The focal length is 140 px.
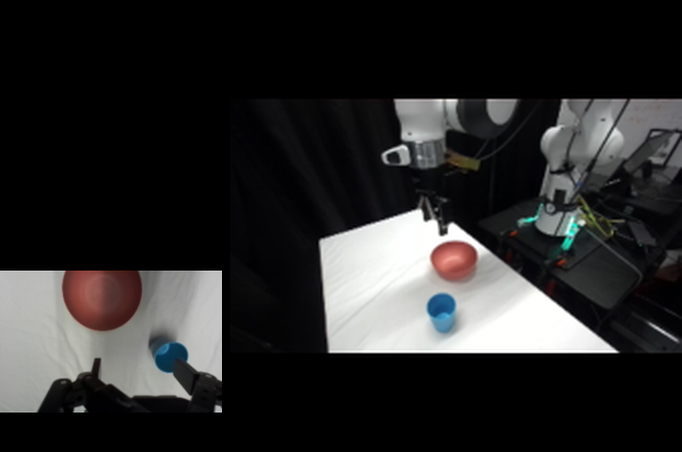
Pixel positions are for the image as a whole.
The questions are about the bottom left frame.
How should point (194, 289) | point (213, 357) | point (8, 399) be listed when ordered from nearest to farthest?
1. point (194, 289)
2. point (213, 357)
3. point (8, 399)

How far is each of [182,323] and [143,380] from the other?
0.210 meters

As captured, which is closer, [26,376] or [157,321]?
[157,321]

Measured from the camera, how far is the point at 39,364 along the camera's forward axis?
1.390ft

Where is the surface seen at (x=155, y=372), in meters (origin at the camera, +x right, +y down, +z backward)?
(0.142, 0.100, -0.425)

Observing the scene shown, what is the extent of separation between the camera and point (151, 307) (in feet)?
1.215

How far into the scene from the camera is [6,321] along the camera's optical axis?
15.30 inches

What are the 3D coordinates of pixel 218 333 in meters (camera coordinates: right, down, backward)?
(0.309, -0.023, -0.386)

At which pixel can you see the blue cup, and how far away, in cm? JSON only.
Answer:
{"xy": [169, 355], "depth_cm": 38.0}

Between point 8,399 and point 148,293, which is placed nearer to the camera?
point 148,293

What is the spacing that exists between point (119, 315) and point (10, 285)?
29.3 cm

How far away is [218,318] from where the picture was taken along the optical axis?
375 mm

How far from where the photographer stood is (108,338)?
397 mm

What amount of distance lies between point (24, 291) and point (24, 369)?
231mm

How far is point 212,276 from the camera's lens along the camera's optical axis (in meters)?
0.347

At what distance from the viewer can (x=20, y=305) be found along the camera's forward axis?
37.5 centimetres

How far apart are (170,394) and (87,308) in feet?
1.247

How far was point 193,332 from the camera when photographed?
0.387 metres

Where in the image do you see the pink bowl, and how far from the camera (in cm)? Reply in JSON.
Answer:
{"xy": [102, 298], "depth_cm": 36.3}
